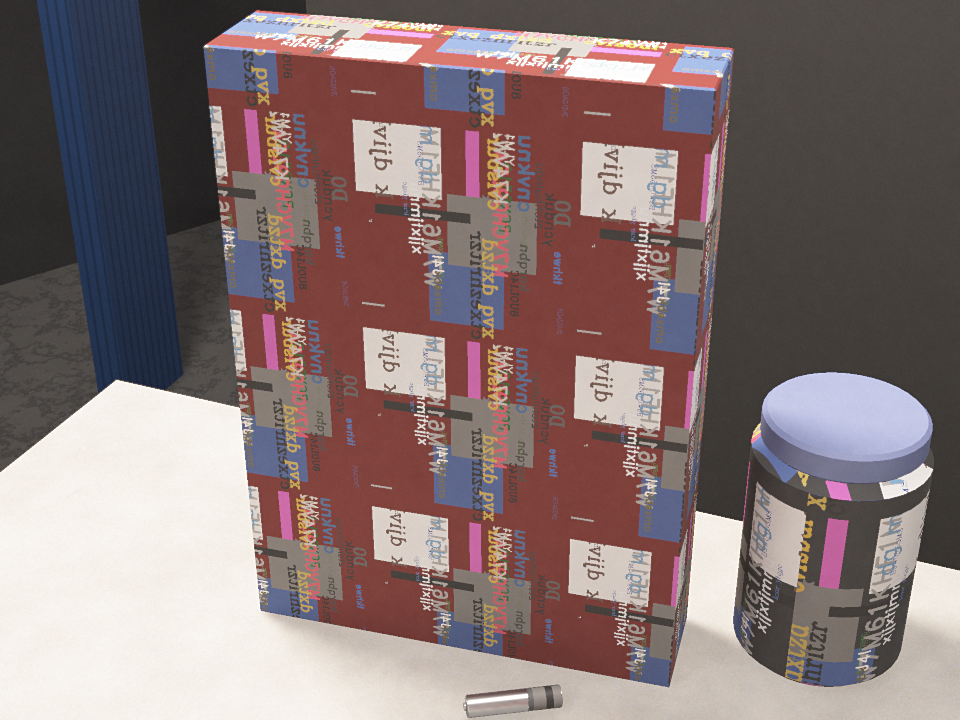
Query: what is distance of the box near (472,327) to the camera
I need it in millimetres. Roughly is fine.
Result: 613
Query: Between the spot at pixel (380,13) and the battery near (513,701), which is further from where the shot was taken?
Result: spot at pixel (380,13)
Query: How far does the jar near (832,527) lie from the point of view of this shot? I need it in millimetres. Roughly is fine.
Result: 628
